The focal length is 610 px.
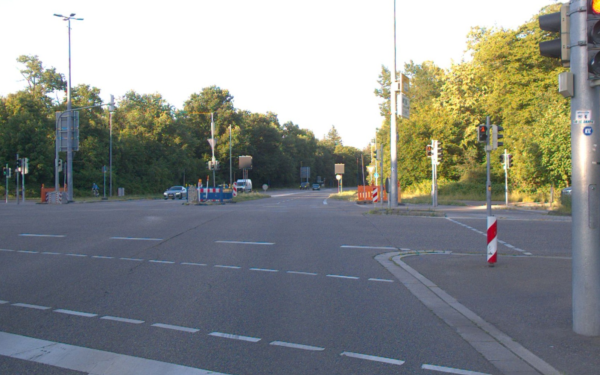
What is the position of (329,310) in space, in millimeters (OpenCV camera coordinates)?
(345, 1352, 7034)

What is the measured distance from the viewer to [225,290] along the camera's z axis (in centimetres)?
834

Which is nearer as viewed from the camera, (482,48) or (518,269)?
(518,269)

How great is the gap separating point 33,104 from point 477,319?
8093cm

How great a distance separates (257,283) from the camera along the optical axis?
8.69m

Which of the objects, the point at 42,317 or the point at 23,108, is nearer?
the point at 42,317

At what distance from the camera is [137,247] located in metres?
13.4

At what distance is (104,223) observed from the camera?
20.3m

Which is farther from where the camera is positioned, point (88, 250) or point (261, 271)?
point (88, 250)

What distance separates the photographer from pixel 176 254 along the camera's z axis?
12.1 metres

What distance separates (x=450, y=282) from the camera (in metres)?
8.80

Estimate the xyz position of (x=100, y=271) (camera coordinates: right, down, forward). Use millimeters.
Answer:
(-3247, 1291, 9921)

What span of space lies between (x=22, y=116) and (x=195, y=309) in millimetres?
65911

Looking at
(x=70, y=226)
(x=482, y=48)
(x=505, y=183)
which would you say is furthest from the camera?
(x=482, y=48)

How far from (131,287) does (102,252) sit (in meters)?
4.47

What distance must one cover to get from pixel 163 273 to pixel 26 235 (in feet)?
28.5

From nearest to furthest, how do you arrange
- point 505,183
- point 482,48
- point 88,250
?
point 88,250, point 505,183, point 482,48

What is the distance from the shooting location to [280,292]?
8135 mm

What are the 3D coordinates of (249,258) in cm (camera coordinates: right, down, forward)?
(-92, 125, 1125)

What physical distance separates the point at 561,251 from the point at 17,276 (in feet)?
32.2

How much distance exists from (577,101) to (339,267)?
17.0ft

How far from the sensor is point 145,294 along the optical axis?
314 inches

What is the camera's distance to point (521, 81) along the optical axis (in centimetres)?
5093
